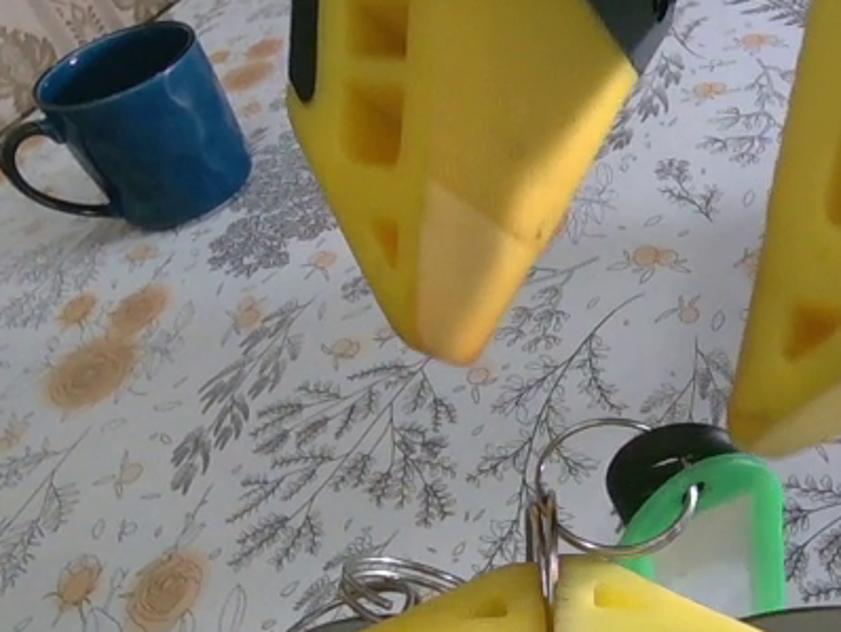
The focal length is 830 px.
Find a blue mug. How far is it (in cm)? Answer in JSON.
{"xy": [138, 104], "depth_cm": 40.7}
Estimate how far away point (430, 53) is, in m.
0.095
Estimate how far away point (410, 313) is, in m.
0.100
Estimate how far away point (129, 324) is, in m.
0.409
